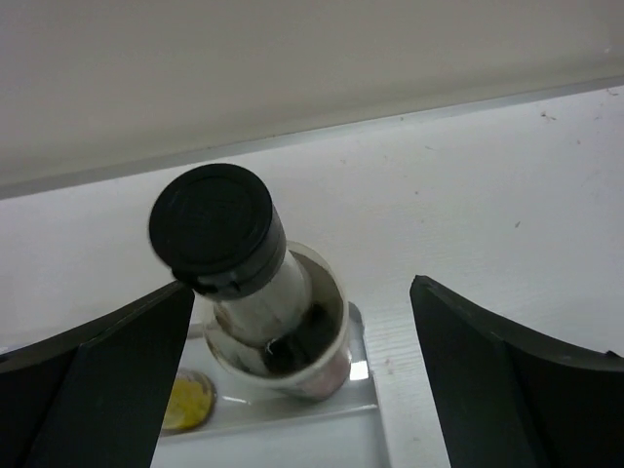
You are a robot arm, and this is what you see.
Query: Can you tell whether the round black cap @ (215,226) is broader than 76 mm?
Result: no
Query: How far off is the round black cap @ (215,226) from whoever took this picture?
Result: 0.099 m
